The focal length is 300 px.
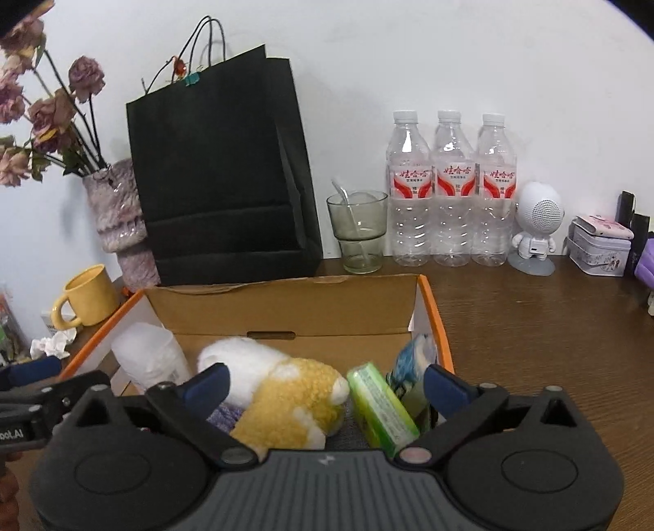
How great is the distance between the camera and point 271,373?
0.20m

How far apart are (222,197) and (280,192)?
84 millimetres

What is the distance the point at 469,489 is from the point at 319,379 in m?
0.16

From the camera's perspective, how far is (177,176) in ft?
1.20

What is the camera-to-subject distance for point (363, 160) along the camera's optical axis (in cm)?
42.5

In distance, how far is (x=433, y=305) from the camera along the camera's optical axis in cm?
23.2

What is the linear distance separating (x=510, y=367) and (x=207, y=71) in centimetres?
48.7

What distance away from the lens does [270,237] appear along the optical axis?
0.38m

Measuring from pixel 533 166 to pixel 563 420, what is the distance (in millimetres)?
464

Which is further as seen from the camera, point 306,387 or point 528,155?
point 528,155

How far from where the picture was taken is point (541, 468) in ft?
0.14

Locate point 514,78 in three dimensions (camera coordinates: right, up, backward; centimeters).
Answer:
(27.5, 32.1, -30.1)

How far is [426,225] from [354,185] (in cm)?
12.8

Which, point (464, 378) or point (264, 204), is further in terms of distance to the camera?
point (264, 204)

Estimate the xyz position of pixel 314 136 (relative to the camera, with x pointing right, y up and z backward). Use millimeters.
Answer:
(-21, 238, -415)

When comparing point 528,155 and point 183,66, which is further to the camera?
point 528,155

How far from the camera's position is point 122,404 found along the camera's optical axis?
0.07 m

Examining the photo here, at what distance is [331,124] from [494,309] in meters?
0.34

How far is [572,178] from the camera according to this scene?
35.7 cm

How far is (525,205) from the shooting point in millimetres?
354

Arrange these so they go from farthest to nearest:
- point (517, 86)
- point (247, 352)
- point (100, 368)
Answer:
point (517, 86) → point (100, 368) → point (247, 352)

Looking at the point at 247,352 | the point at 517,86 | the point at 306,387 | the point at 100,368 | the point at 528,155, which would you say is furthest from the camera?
the point at 528,155

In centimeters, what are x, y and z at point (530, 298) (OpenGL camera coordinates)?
(26.7, -0.5, -33.9)
